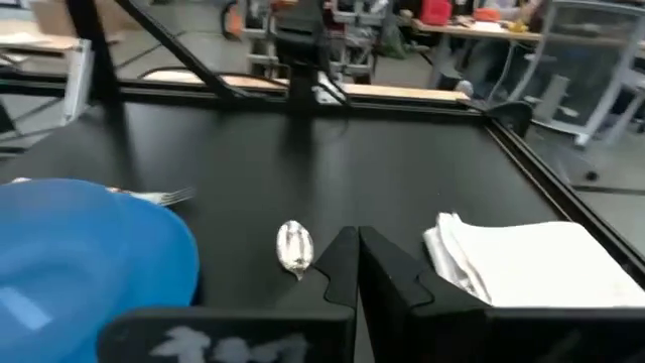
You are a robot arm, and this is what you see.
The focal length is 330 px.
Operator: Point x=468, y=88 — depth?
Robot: 225.1 cm.
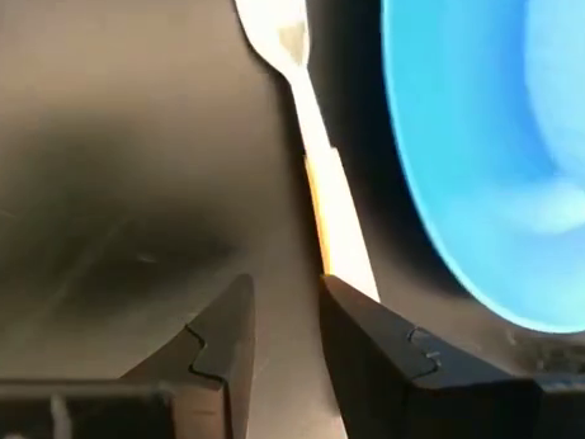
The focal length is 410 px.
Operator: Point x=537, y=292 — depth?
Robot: 19.1 cm.
